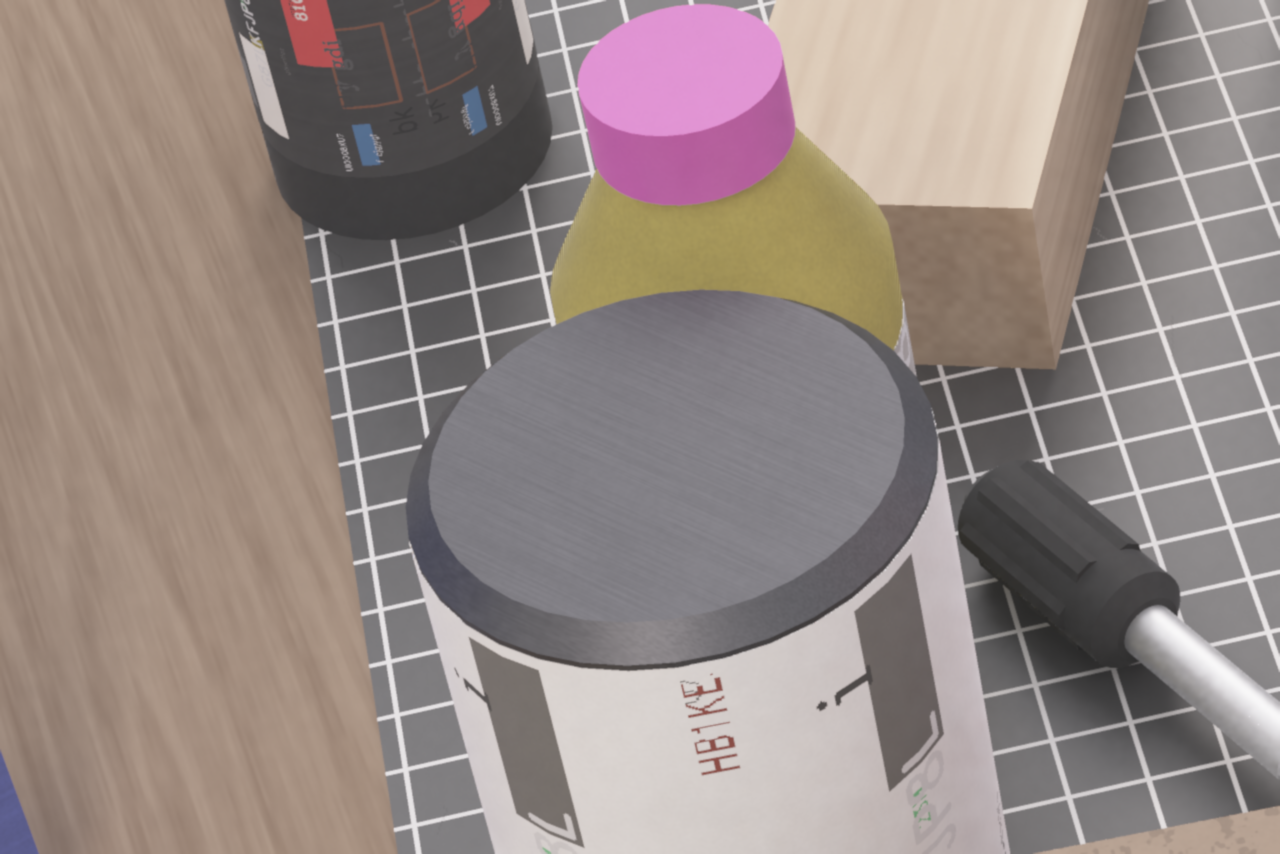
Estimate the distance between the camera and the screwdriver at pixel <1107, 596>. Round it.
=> 76 centimetres, roughly.
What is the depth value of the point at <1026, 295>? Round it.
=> 82 centimetres, roughly.
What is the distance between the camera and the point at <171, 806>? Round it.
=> I'd say 79 centimetres.
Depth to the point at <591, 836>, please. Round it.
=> The depth is 67 centimetres.
